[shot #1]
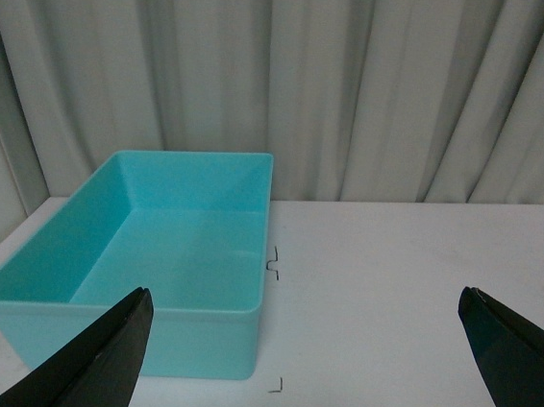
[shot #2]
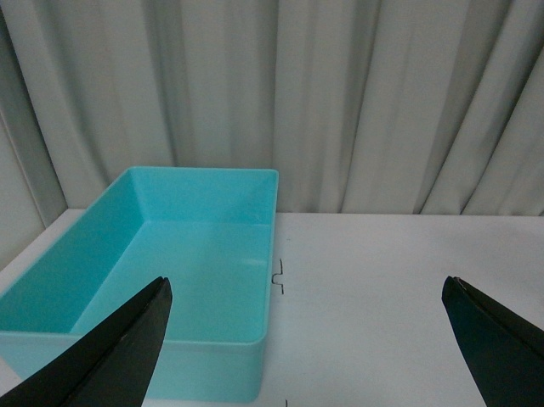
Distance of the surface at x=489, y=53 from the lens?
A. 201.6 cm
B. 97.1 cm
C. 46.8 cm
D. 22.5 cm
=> C.
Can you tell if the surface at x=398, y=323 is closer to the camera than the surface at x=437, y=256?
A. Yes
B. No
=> A.
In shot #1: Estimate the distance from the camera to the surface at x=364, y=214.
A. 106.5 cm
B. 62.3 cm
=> B.
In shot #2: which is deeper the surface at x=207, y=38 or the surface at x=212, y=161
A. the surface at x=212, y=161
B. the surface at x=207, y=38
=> A.
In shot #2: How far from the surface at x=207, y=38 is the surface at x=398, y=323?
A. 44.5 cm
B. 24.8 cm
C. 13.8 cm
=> A.
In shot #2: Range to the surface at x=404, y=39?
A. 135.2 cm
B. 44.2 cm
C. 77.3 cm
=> B.
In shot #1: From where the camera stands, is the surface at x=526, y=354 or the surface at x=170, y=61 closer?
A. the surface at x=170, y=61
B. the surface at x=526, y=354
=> B.
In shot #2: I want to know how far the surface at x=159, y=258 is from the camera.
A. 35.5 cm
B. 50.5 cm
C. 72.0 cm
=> B.
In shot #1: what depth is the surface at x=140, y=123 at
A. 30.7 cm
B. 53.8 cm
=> B.
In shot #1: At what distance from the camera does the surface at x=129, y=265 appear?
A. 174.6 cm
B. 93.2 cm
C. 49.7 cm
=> C.
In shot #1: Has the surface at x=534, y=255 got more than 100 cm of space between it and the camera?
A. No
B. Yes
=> A.
